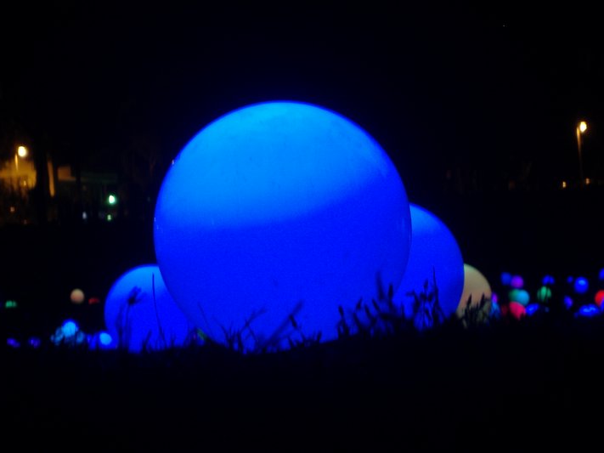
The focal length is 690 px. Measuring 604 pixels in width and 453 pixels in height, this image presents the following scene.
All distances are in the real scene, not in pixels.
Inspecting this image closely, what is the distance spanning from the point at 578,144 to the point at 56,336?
16850 mm

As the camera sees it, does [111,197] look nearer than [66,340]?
No

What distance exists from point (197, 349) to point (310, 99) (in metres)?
5.87

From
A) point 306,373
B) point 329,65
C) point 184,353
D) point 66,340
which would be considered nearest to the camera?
point 306,373

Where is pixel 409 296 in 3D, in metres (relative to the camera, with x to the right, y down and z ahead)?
(0.60, 0.39, 3.87)

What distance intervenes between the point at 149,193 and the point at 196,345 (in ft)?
30.6

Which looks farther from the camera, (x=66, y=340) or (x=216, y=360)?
(x=66, y=340)

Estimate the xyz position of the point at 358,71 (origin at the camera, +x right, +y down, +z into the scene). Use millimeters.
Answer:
(700, -1902, 8441)

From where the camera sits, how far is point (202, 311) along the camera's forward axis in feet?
11.7

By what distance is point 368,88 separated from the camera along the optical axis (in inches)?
337

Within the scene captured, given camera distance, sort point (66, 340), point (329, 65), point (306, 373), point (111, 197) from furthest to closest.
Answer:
point (111, 197) → point (329, 65) → point (66, 340) → point (306, 373)

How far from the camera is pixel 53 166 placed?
2033 cm

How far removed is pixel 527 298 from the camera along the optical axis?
6.40 metres

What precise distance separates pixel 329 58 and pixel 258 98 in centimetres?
102

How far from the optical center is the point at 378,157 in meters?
3.68

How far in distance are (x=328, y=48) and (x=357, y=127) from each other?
187 inches

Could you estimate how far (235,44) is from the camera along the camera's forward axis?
8435mm

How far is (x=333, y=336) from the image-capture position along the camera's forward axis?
3593mm

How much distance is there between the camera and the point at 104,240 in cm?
840

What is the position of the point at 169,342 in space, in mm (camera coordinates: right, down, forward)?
(-888, 774, 4578)

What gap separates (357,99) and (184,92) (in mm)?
2408

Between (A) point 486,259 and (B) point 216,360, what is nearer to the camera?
(B) point 216,360

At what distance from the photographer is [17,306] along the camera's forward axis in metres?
6.83
